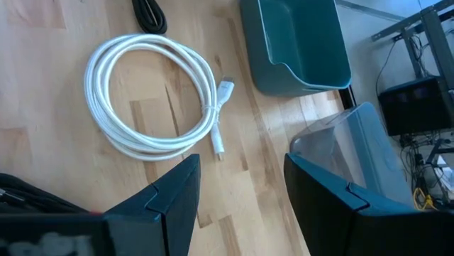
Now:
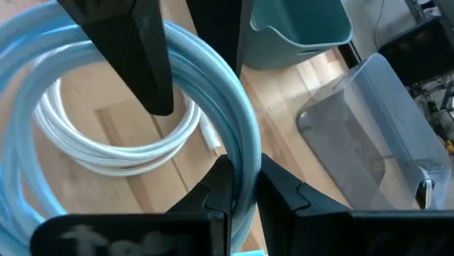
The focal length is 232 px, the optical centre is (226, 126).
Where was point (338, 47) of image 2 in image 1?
[338, 90]
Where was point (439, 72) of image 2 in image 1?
[429, 128]
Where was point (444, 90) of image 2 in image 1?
[432, 146]
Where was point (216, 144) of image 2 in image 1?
[221, 149]
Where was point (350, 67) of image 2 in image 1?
[345, 108]
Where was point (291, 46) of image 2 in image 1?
[298, 83]
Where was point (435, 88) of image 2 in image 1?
[424, 142]
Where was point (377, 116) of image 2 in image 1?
[361, 156]
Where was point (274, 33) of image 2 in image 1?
[287, 69]
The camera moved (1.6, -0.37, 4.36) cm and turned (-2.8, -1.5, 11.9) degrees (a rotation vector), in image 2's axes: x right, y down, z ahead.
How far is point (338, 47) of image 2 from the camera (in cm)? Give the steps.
Same point in image 1: (338, 90)
Lens distortion: small
Corrected for the turn = (338, 90) rotated by (2.8, 1.5, -11.9) degrees = (336, 54)
Disparity in y = 54 - 47 = 7 px, too small to triangulate
Depth: about 41.9 cm
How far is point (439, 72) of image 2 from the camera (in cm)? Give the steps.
Same point in image 1: (429, 128)
Lens distortion: small
Corrected for the turn = (429, 128) rotated by (2.8, 1.5, -11.9) degrees = (436, 73)
Disparity in x = 436 - 439 = -3 px, too small to triangulate
Depth: about 208.3 cm
